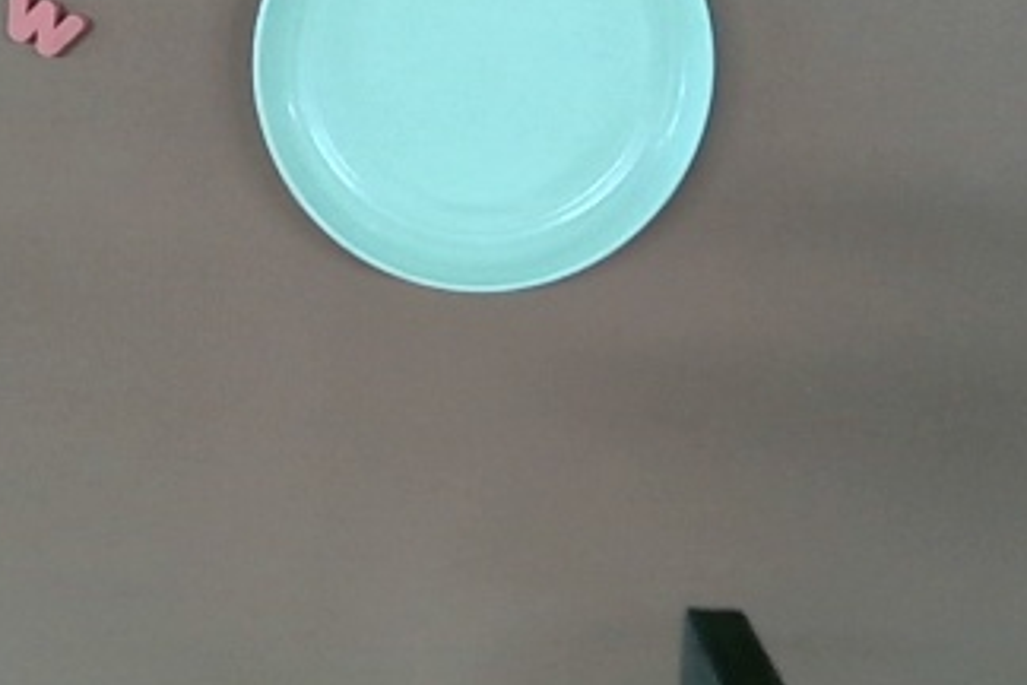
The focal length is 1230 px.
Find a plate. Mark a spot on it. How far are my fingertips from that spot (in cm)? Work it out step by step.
Where the fingertips would meet: pixel (333, 635), depth ≈ 16.4 cm
Plate: pixel (486, 42), depth ≈ 54.6 cm
Forward = object depth − fingertip depth = 54.6 − 16.4 = 38.2 cm
Right of the fingertips ≈ 4.3 cm
Down from the fingertips ≈ -12.5 cm
Straight-line distance = √(forward² + right² + down²) = √(38.2² + 4.3² + (-12.5)²) = 40.4 cm
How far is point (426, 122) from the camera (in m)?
0.556
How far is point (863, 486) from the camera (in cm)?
59.5
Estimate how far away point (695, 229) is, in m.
0.568
